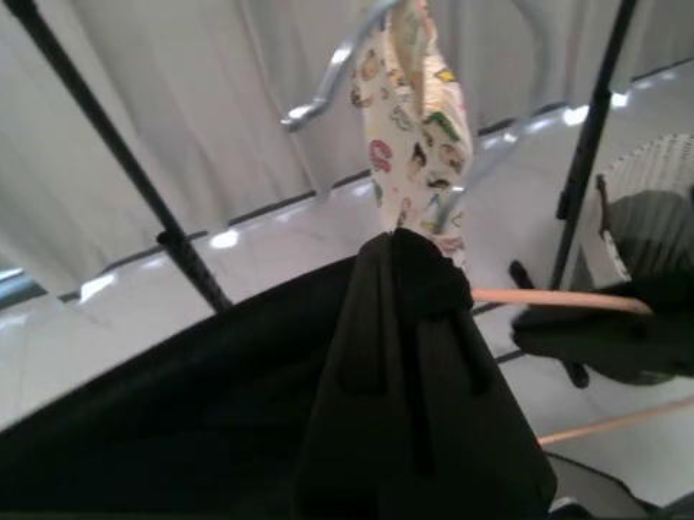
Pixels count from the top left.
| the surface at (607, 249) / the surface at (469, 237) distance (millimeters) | 644 |
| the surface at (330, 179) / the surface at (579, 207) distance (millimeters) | 990 |
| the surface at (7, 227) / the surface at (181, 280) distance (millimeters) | 517 |
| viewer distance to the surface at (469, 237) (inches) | 60 |
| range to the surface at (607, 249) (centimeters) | 89 |
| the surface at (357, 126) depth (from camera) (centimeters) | 163 |
